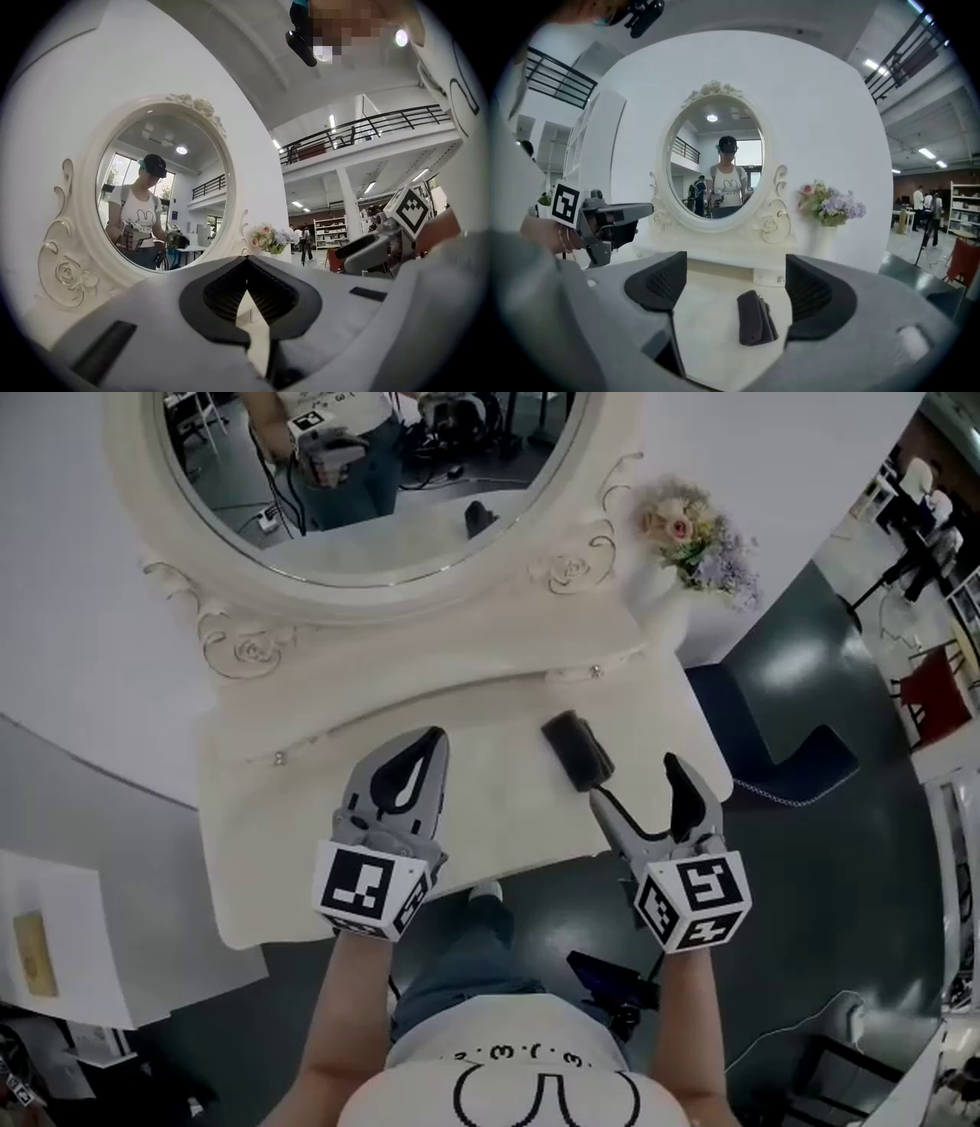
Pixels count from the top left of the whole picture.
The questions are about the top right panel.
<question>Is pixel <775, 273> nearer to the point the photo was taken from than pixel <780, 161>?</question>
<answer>Yes</answer>
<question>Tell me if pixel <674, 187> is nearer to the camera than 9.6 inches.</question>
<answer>No</answer>
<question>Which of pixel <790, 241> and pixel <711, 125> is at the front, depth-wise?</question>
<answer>pixel <790, 241></answer>
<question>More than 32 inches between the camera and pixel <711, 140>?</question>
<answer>No</answer>
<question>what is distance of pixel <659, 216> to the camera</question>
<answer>Looks like 19.0 inches.</answer>
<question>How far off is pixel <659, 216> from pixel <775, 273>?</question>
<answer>Approximately 21.0 inches.</answer>
